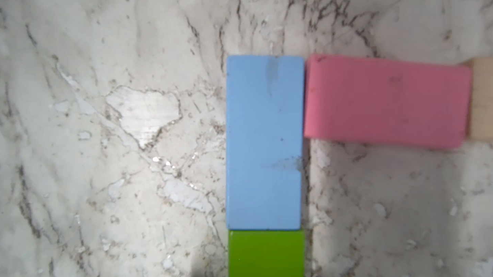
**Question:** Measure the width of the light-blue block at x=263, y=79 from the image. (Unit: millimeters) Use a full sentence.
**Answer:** Edge to edge, the light-blue block at x=263, y=79 spans 28 mm.

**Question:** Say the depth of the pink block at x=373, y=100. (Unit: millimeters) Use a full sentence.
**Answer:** The camera sees the pink block at x=373, y=100 at a depth of 86 mm.

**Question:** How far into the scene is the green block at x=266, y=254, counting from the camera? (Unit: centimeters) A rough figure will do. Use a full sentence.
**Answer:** The range from the camera to the green block at x=266, y=254 is 9 cm.

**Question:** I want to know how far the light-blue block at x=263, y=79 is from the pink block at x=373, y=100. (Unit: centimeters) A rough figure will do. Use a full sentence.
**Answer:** The light-blue block at x=263, y=79 and the pink block at x=373, y=100 are 4 cm apart.

